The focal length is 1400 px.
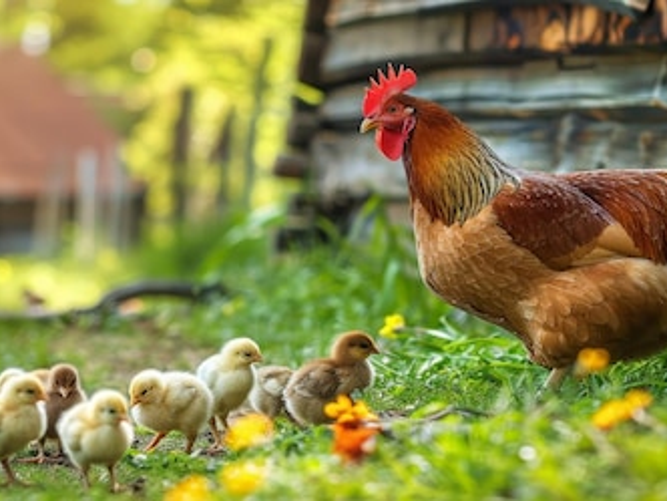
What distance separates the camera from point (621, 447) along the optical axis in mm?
3268

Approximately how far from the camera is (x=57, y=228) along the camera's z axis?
65.7 ft

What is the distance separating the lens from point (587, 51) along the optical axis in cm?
712

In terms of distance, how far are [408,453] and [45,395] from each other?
1408mm

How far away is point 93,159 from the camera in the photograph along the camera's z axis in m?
20.2

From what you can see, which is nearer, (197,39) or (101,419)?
(101,419)

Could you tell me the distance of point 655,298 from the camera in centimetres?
459

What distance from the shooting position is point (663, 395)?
4.70 m

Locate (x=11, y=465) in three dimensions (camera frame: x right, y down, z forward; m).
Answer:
(-1.11, 0.74, 4.80)

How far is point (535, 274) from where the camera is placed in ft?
15.6

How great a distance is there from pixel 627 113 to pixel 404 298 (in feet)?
5.25

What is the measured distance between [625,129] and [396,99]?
2.41 m

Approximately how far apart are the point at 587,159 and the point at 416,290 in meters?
1.21

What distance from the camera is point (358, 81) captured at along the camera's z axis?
9826 mm

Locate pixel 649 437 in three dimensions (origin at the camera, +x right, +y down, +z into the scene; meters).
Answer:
(0.74, 0.44, 3.28)

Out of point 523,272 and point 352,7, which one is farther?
point 352,7

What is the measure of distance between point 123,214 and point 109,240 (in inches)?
38.6

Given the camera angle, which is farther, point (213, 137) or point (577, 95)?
point (213, 137)

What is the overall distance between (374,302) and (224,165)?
15.8m

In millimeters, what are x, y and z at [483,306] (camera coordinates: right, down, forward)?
(524, 197, 4926)

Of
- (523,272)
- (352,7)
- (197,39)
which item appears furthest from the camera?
(197,39)

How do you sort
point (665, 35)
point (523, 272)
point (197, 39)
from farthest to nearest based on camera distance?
point (197, 39), point (665, 35), point (523, 272)

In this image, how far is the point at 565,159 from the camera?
7.51 meters
